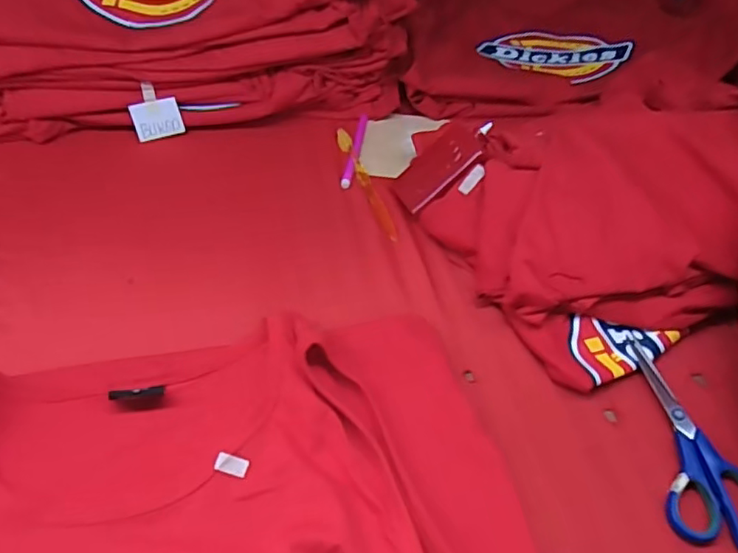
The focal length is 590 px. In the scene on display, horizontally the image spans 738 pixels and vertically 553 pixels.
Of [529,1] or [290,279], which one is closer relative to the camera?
[290,279]

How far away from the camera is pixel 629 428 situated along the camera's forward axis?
0.49 meters

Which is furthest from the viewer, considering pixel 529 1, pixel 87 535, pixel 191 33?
pixel 529 1

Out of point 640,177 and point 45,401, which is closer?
point 45,401

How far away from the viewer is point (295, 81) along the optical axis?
2.281 feet

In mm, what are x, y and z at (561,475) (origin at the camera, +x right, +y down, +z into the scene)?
(151, 156, 461)

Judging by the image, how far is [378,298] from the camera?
55.8 cm

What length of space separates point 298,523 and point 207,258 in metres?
0.28

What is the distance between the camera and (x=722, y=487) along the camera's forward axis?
452 millimetres

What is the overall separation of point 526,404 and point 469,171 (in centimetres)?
23.9

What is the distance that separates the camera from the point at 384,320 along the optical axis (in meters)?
0.52

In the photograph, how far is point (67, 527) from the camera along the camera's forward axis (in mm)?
406

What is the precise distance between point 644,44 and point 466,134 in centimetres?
40.9

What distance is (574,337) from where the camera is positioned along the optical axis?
1.733 feet

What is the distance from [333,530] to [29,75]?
576mm

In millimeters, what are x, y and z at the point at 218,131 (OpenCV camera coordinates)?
(-184, -177, 714)

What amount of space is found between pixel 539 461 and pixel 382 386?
0.453 ft

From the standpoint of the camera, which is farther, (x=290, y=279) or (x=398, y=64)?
(x=398, y=64)

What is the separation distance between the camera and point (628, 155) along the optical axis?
563mm

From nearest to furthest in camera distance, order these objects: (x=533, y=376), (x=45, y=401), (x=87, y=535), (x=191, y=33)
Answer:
(x=87, y=535) → (x=45, y=401) → (x=533, y=376) → (x=191, y=33)

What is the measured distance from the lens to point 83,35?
635 mm

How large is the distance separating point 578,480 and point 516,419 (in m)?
0.07

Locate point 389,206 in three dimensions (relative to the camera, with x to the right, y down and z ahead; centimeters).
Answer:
(2.2, -7.6, 63.3)
